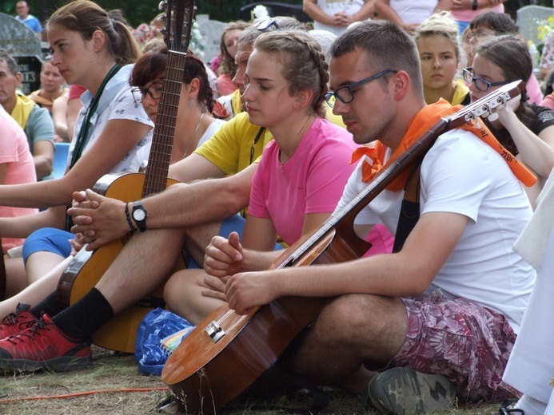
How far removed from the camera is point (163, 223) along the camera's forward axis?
26.8ft

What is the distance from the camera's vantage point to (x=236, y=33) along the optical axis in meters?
15.2

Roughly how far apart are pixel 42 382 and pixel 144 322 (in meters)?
0.69

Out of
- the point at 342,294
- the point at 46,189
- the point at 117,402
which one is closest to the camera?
the point at 342,294

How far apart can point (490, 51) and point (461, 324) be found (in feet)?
11.7

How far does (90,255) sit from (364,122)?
8.22ft

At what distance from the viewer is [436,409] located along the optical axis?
19.8 feet

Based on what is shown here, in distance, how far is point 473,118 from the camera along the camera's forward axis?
19.8 ft

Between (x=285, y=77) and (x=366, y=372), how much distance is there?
1.59m

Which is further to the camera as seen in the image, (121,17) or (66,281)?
(121,17)

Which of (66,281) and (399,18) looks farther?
(399,18)

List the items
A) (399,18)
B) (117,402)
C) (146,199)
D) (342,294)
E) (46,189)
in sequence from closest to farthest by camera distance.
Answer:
(342,294), (117,402), (146,199), (46,189), (399,18)

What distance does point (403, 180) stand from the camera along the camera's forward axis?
6266mm

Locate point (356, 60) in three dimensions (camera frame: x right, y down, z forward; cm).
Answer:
(30, -55, 656)

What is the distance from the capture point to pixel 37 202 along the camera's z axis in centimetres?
1005

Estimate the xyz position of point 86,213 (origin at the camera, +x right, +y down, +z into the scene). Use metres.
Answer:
(-0.91, 0.03, 8.41)

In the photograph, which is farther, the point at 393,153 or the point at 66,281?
the point at 66,281

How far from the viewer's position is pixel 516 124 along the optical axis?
8.52m

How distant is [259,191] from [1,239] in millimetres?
2674

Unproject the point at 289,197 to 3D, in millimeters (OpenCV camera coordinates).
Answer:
(56, -43, 7652)

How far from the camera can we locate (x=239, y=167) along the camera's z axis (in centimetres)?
930

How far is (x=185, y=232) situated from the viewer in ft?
27.7

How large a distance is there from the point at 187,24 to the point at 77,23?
138 cm
